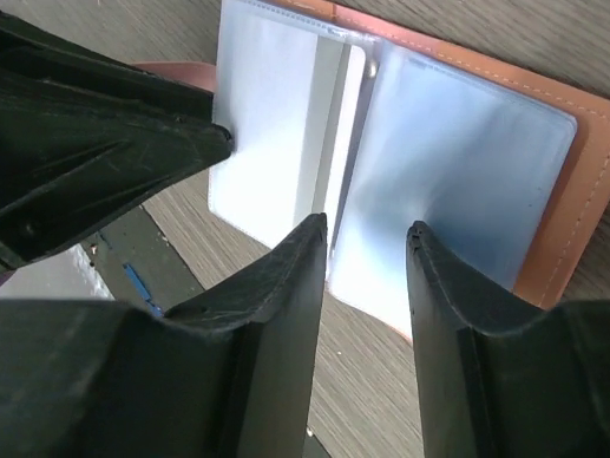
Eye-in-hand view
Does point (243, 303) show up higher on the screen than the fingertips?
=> no
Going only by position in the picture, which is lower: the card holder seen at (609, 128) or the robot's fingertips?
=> the robot's fingertips
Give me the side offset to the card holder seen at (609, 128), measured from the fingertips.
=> right 60 mm
